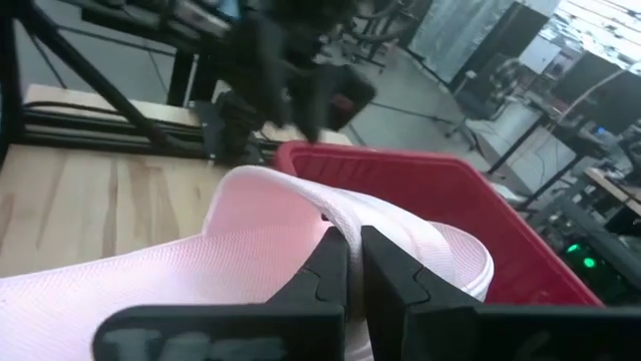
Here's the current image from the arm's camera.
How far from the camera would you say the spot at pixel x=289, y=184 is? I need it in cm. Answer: 12.1
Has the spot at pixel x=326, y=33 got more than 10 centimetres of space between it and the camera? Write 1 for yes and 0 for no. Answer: 1
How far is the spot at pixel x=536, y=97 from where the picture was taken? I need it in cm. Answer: 320.6
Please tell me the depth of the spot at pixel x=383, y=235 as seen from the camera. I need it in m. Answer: 0.096
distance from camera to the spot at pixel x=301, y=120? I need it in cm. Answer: 24.1
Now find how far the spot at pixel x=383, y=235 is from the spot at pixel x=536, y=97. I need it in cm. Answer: 385.6
